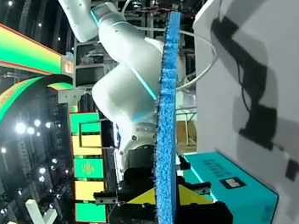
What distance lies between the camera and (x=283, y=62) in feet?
0.918

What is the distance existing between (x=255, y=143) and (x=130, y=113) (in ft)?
1.063

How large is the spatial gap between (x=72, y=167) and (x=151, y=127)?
7263 mm

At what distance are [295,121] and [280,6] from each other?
0.813 feet

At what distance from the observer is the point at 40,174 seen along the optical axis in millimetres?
5161

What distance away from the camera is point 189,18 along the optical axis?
2353 millimetres

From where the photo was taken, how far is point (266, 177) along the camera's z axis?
0.340m

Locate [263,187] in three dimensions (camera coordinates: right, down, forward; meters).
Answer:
(0.264, 0.180, 0.331)

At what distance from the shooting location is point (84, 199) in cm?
644.8

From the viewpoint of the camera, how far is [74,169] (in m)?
6.468

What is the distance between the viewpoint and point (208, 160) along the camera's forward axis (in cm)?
55.2

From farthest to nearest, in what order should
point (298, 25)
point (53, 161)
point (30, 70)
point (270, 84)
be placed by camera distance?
point (53, 161)
point (30, 70)
point (270, 84)
point (298, 25)

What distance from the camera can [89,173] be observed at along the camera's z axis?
21.185 ft

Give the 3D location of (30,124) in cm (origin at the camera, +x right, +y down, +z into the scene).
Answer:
(-399.5, 35.2, 502.5)

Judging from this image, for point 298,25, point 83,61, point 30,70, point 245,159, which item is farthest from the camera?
point 30,70

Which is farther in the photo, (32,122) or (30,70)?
(32,122)

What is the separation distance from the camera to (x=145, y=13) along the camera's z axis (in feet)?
7.085

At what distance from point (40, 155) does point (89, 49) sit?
16.433 ft

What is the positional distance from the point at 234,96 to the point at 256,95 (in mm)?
111

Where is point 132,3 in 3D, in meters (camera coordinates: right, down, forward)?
(-0.297, -1.535, 2.217)

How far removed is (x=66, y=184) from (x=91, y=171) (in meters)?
1.241

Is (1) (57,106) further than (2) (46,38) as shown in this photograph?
Yes
